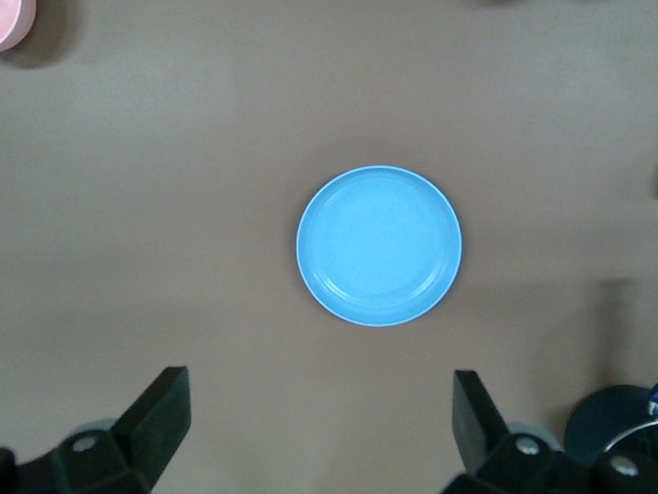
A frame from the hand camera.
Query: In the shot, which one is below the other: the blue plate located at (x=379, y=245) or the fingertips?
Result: The fingertips
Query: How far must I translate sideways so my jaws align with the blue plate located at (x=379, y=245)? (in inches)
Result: Right: 1.8 inches
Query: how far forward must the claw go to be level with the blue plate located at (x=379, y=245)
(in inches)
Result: Approx. 15.4 inches
